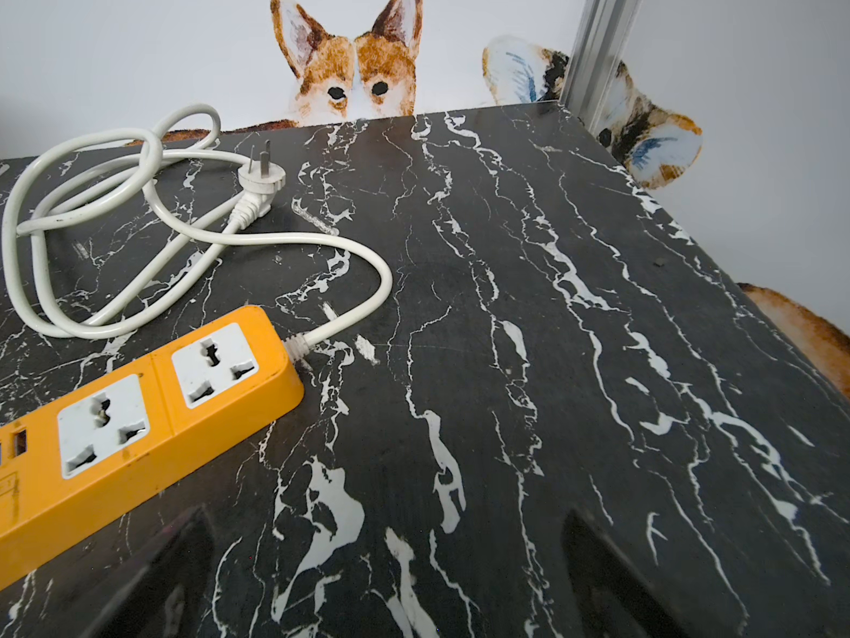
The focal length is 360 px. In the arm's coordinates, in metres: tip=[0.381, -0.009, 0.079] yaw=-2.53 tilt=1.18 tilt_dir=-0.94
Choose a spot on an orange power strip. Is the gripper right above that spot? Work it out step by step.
Orange power strip: at (2, 504)
Where the gripper would land: (398, 572)
Error right in the picture ≈ -0.151 m
Error up in the picture ≈ 0.015 m
Picture right, in the arm's axes = (cos(yaw), sin(yaw)) = (cos(-2.53), sin(-2.53)) = (-0.819, -0.574)
Picture up, in the arm's axes = (-sin(yaw), cos(yaw)) = (0.574, -0.819)
Move = error right × picture right + error up × picture up = -0.151 × (-0.819, -0.574) + 0.015 × (0.574, -0.819) = (0.132, 0.074) m
Target = tip + move = (0.381, -0.009) + (0.132, 0.074) = (0.513, 0.065) m
Distance to move = √(0.132² + 0.074²) = 0.151 m
Lined up (within 0.02 m)? 0.151 ≥ 0.02, so no
